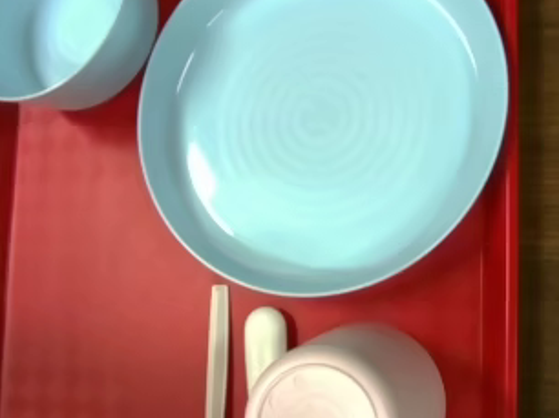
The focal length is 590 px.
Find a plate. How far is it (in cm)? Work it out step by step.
Pixel: (322, 117)
Endpoints: (139, 123), (505, 123)
Size in the image = 505 - 139 = 366 px
Physical size ≈ 18.4 cm
Depth = focal length · physical size / size in the image = 590 · 18.4 / 366 = 29.7 cm
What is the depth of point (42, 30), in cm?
34.7
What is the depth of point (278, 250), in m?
0.302
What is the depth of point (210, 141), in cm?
31.4
